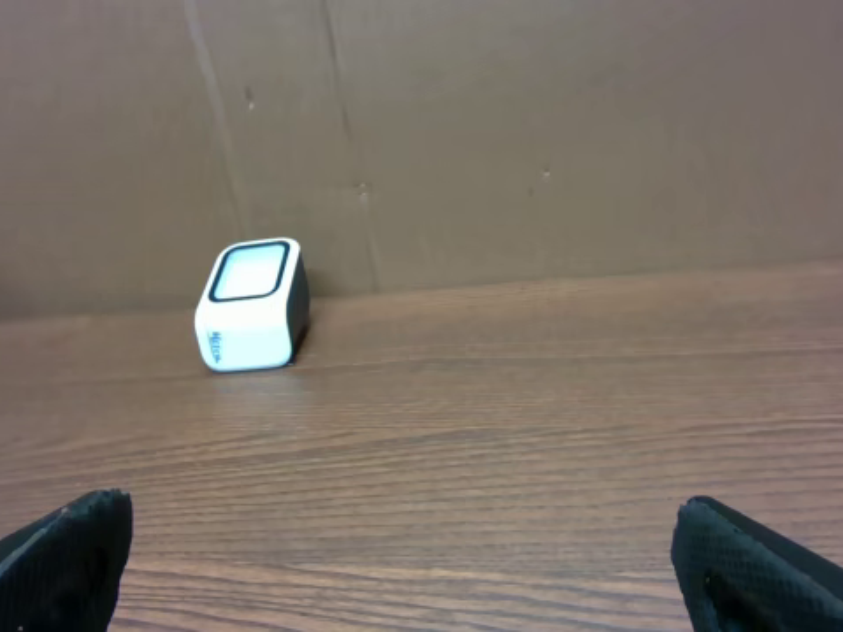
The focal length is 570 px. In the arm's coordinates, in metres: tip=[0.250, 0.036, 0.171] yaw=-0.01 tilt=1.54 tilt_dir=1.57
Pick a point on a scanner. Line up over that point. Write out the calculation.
Scanner: at (252, 306)
Where the gripper would land: below the picture
Error right in the picture ≈ -0.161 m
Error up in the picture ≈ 0.389 m
Picture right, in the arm's axes = (cos(yaw), sin(yaw)) = (cos(-0.01), sin(-0.01)) = (1.000, -0.010)
Picture up, in the arm's axes = (-sin(yaw), cos(yaw)) = (0.010, 1.000)
Move = error right × picture right + error up × picture up = -0.161 × (1.000, -0.010) + 0.389 × (0.010, 1.000) = (-0.157, 0.391) m
Target = tip + move = (0.250, 0.036) + (-0.157, 0.391) = (0.093, 0.427) m
Length of the move = √((-0.157)² + 0.391²) = 0.421 m
Already lined up (within 0.02 m)? 0.421 ≥ 0.02, so no
